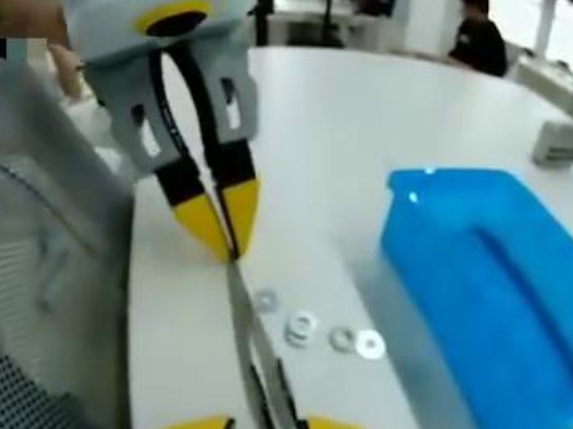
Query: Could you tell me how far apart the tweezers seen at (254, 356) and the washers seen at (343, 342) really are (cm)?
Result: Roughly 4.7 centimeters
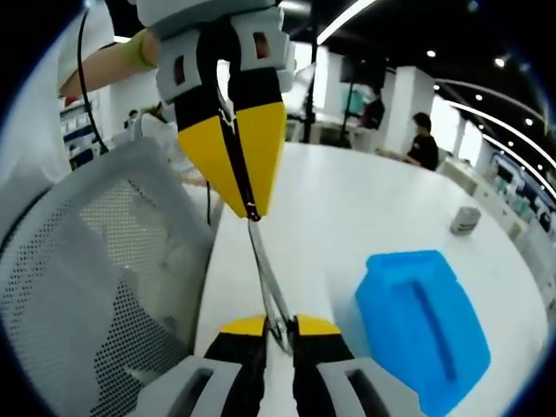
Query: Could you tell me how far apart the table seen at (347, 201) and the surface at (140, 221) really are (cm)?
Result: Roughly 33.6 centimeters
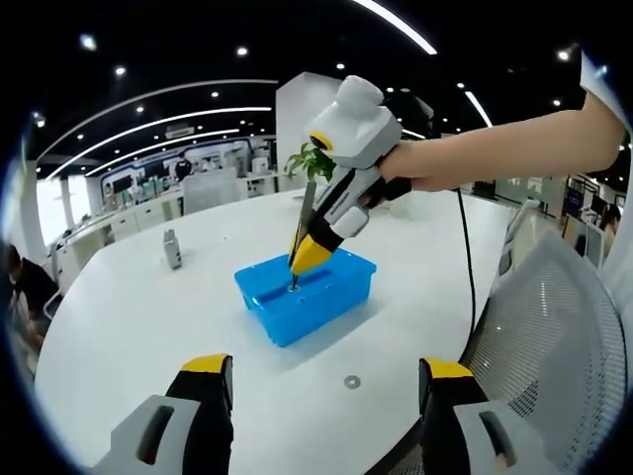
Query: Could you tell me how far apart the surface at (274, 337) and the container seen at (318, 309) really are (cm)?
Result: Roughly 6.1 centimeters
